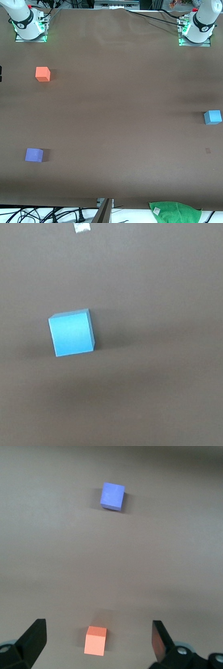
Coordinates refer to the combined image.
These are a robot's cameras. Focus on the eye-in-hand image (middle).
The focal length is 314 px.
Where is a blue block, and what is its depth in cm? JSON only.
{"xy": [71, 332], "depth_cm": 47.9}
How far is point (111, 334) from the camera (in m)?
0.530
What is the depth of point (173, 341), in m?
0.528
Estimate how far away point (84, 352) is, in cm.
53.6
